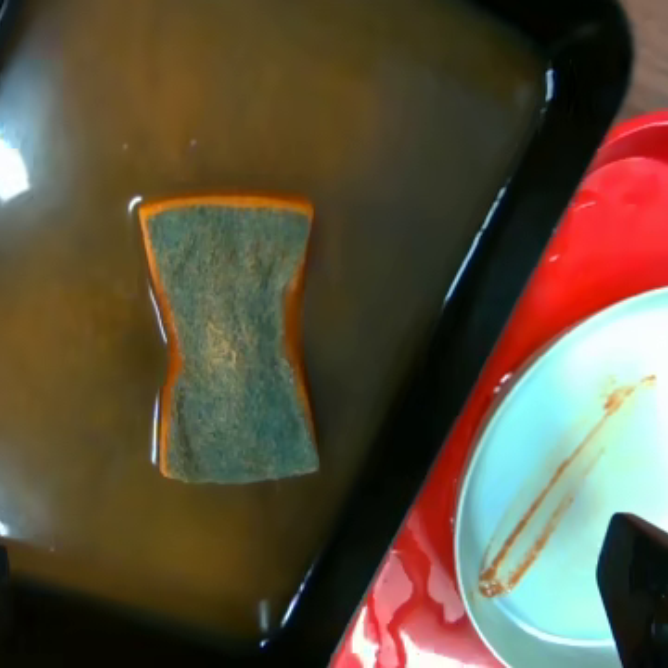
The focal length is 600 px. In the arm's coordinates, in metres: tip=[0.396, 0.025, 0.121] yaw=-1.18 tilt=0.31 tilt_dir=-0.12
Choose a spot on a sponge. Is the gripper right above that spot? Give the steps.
Sponge: at (236, 334)
Spot straight below the gripper: (250, 376)
Gap right in the picture ≈ -0.005 m
Gap up in the picture ≈ 0.014 m
Picture right, in the arm's axes = (cos(yaw), sin(yaw)) = (cos(-1.18), sin(-1.18)) = (0.381, -0.925)
Picture up, in the arm's axes = (-sin(yaw), cos(yaw)) = (0.925, 0.381)
Move = gap right × picture right + gap up × picture up = -0.005 × (0.381, -0.925) + 0.014 × (0.925, 0.381) = (0.011, 0.010) m
Target = tip + move = (0.396, 0.025) + (0.011, 0.010) = (0.407, 0.035) m
Length of the move = √(0.011² + 0.010²) = 0.015 m
Lined up (within 0.02 m)? 0.015 < 0.02, so yes
